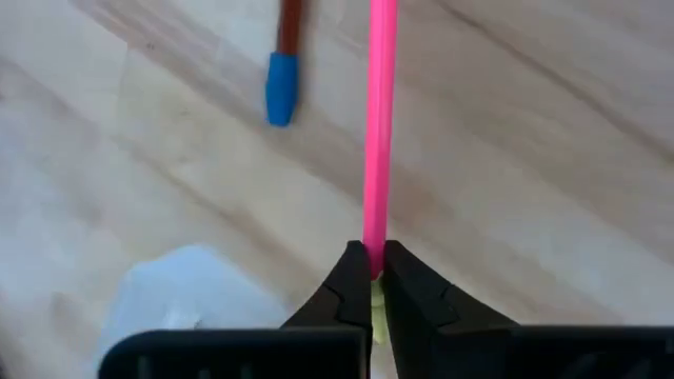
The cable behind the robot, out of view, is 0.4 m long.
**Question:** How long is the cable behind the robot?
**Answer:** 0.4 m

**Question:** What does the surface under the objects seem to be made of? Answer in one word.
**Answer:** Wood

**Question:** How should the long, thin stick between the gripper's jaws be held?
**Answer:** Gently but firmly, without bending it.

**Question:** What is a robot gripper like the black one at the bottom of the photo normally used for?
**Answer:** It is used for grasping and holding objects.

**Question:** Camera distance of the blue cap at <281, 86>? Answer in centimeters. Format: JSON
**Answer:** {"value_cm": 11.4}

